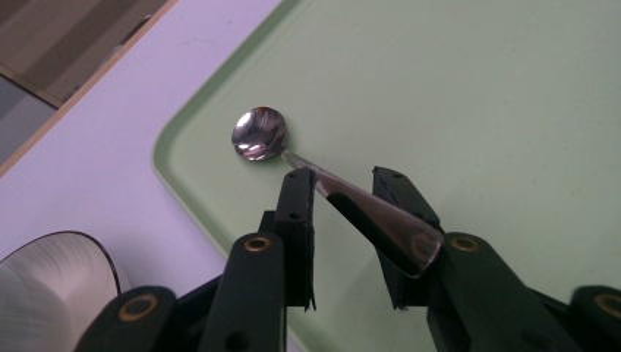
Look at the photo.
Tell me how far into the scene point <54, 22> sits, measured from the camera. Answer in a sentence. From the viewpoint of this photo, point <54, 22> is 1084 mm away.
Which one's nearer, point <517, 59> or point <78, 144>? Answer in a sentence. Of point <517, 59> and point <78, 144>, the one in front from the camera's view is point <517, 59>.
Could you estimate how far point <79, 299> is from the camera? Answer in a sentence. From the viewpoint of this photo, point <79, 299> is 190 mm away.
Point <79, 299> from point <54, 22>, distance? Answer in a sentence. The actual distance between point <79, 299> and point <54, 22> is close to 1307 mm.
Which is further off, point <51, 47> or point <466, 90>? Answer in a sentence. When point <51, 47> and point <466, 90> are compared by camera distance, the farther is point <51, 47>.
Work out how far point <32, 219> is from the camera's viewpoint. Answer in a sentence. The range from the camera to point <32, 219> is 277 mm.
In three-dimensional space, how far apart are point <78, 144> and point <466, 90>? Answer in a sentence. Going straight from point <78, 144> to point <466, 90> covers 341 mm.
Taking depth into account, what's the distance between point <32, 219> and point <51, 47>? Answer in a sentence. The direct distance between point <32, 219> and point <51, 47> works out to 1165 mm.
